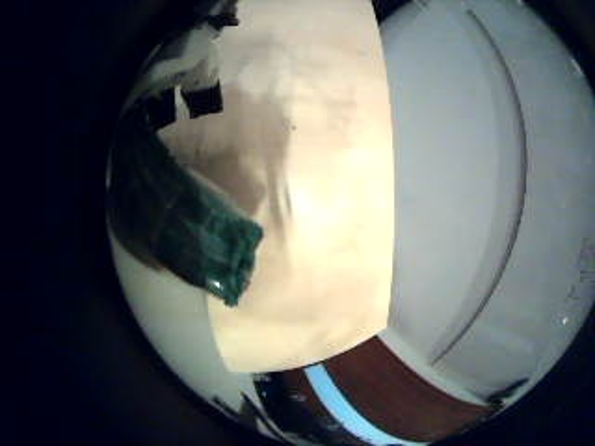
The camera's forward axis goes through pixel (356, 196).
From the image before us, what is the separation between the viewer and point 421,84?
48.5 centimetres

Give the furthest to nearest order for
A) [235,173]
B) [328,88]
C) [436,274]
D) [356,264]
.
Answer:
[436,274], [356,264], [328,88], [235,173]

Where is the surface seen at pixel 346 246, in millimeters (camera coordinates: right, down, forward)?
(-10, 48, 130)

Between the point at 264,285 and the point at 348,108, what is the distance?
0.171 metres

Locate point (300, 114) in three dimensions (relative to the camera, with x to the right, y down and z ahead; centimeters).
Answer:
(-4.3, -6.3, 9.2)

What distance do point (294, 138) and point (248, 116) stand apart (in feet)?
0.129

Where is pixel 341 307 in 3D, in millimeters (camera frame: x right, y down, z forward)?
(-19, 133, 138)

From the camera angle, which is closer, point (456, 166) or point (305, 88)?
point (305, 88)

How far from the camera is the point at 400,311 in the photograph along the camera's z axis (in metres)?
0.829

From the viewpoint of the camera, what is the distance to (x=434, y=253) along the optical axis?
0.586m

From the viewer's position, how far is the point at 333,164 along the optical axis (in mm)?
113

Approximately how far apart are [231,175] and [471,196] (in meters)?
0.609

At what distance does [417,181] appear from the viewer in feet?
2.046

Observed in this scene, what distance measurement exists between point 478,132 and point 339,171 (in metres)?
0.529

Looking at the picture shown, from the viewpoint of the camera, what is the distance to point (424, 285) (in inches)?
25.27

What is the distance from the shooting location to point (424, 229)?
24.58 inches

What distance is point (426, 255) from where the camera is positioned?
624 millimetres

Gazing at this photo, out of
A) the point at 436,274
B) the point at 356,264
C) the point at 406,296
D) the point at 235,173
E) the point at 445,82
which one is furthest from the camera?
the point at 406,296

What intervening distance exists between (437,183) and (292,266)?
0.595 meters

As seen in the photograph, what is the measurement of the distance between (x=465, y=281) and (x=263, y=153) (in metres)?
0.759

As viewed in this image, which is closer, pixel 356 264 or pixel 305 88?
pixel 305 88

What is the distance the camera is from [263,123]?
0.262 feet

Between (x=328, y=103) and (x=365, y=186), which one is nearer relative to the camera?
(x=328, y=103)
